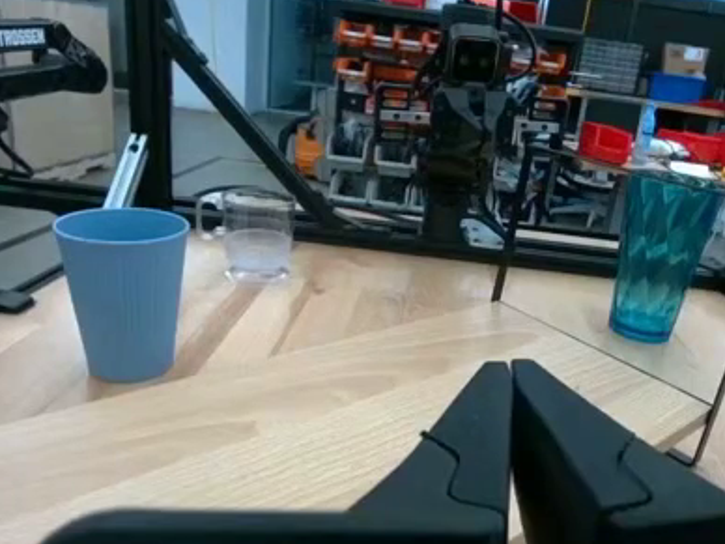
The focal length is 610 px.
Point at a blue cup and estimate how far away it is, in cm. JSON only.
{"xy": [122, 243], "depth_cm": 37.0}
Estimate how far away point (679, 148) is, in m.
2.47
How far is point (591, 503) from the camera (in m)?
0.06
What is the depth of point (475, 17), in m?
0.61
